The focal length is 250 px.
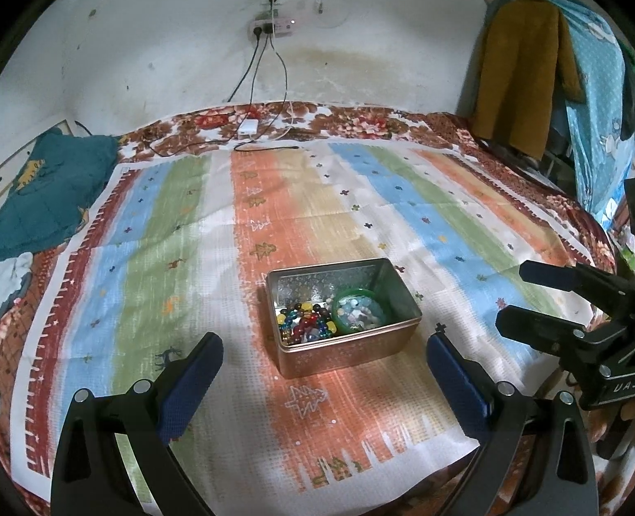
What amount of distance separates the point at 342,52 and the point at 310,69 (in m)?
0.175

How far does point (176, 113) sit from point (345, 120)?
2.385ft

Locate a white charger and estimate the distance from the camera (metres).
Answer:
[248,127], 0.831 metres

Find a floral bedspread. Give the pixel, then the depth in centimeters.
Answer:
[361, 121], 94.8 centimeters

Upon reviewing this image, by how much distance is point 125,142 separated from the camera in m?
0.701

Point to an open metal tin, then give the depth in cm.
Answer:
(344, 352), 22.2 cm

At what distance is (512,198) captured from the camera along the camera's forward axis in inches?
26.72

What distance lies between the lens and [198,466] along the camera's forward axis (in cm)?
14.8

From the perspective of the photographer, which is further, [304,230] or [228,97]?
[228,97]

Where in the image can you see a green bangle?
[358,311]

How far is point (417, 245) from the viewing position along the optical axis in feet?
1.376

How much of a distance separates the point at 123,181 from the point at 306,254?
61.3 centimetres

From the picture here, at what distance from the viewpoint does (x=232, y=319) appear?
11.03 inches

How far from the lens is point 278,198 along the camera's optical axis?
1.612 feet

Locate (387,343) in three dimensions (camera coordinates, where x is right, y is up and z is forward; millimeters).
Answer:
(71, -86, 238)

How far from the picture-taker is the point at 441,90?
3.475 ft

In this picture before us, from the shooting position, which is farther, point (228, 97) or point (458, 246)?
point (228, 97)

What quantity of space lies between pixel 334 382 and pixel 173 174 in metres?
0.632

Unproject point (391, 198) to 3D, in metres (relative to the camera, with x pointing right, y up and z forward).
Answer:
(0.162, 0.132, 0.527)

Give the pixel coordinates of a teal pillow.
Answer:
(45, 191)

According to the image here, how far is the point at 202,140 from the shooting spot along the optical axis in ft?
2.463

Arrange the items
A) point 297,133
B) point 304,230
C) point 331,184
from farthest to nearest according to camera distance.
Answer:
1. point 297,133
2. point 331,184
3. point 304,230

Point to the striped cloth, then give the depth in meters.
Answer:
(163, 257), 0.348 meters
